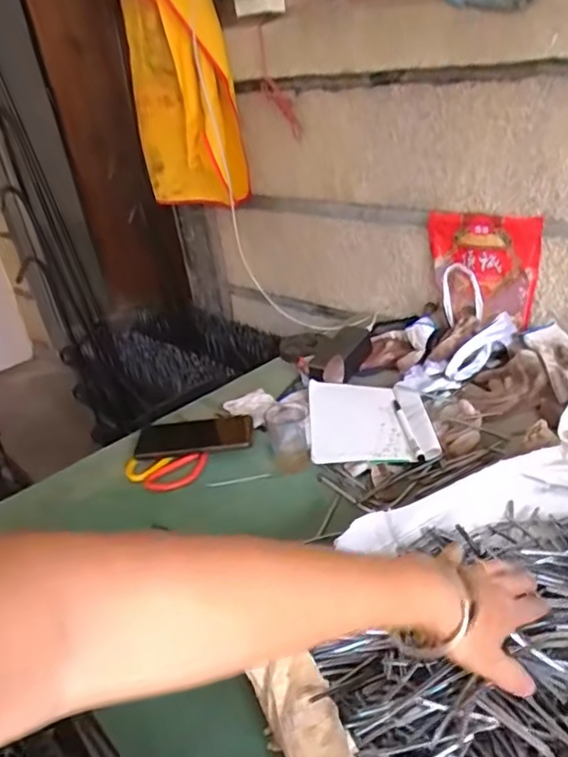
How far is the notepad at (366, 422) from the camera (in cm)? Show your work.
Endpoints: (309, 428), (432, 425)
Actual size ≈ 17.9 cm
Size in pixels = √((432 − 309)² + (428 − 425)²) = 123 px
Focal length ≈ 580 px
Distance from the camera = focal length × actual size / size in pixels = 580 × 17.9 / 123 = 84.4 cm
